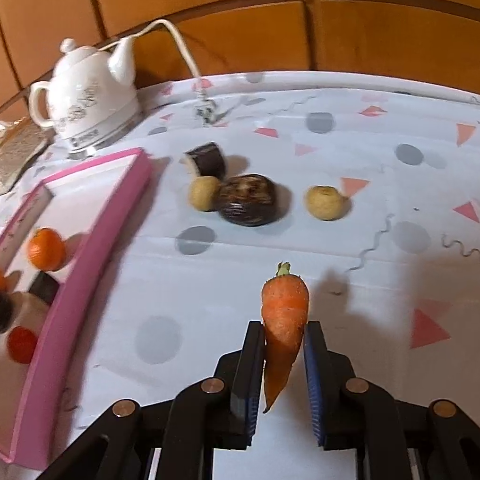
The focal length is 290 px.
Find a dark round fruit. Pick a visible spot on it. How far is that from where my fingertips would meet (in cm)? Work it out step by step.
Where the fingertips would meet: at (285, 331), depth ≈ 12.9 cm
Dark round fruit: at (246, 200), depth ≈ 20.2 cm
Ahead = object depth - fingertip depth = 20.2 - 12.9 = 7.3 cm
Right of the fingertips ≈ -2.7 cm
Down from the fingertips ≈ -7.2 cm
Distance = sqrt(ahead^2 + right^2 + down^2) = sqrt(7.3^2 + (-2.7)^2 + (-7.2)^2) = 10.6 cm
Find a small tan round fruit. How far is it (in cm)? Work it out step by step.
Pixel: (325, 202)
Edges: (305, 203), (344, 203)
Size in pixels = 344 - 305 = 39 px
Real size ≈ 2.8 cm
Depth = focal length * real size / size in pixels = 290 * 2.8 / 39 = 20.8 cm
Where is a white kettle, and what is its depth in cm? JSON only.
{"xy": [91, 95], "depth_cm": 30.7}
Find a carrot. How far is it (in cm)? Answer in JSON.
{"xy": [283, 294], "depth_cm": 12.2}
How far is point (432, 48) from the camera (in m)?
0.30
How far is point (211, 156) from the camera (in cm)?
23.0
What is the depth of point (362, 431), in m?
0.07
